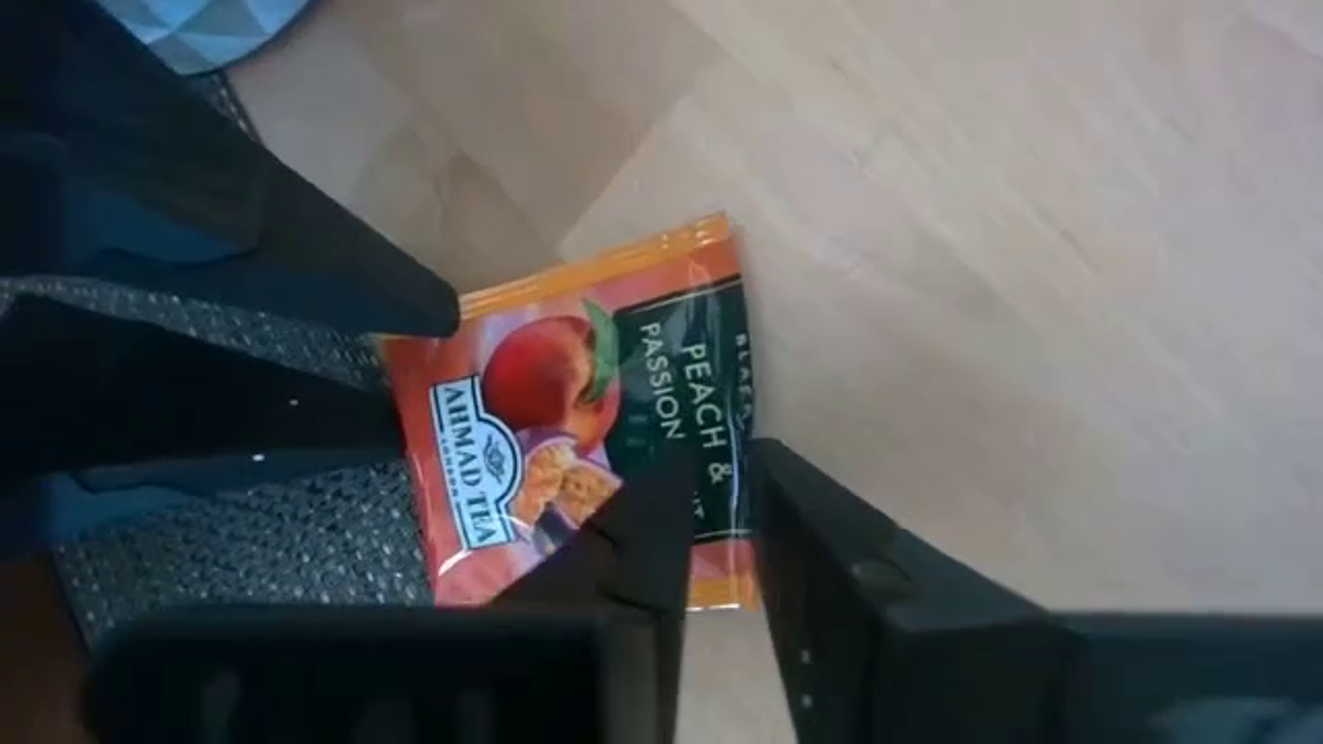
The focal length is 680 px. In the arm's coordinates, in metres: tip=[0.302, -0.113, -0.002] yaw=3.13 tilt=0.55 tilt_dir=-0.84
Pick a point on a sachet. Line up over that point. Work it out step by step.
Sachet: at (561, 432)
Spot straight below the gripper: (725, 488)
Gap right in the image ≈ -0.028 m
Gap up in the image ≈ 0.009 m
Image right, in the arm's axes = (cos(yaw), sin(yaw)) = (cos(3.13), sin(3.13)) = (-1.000, 0.012)
Image up, in the arm's axes = (-sin(yaw), cos(yaw)) = (-0.012, -1.000)
Move = gap right × image right + gap up × image up = -0.028 × (-1.000, 0.012) + 0.009 × (-0.012, -1.000) = (0.028, -0.009) m
Goal = tip + move = (0.302, -0.113) + (0.028, -0.009) = (0.330, -0.122) m
Length of the move = √(0.028² + (-0.009)²) = 0.029 m
Lined up before moving (within 0.02 m)? 0.029 ≥ 0.02, so no
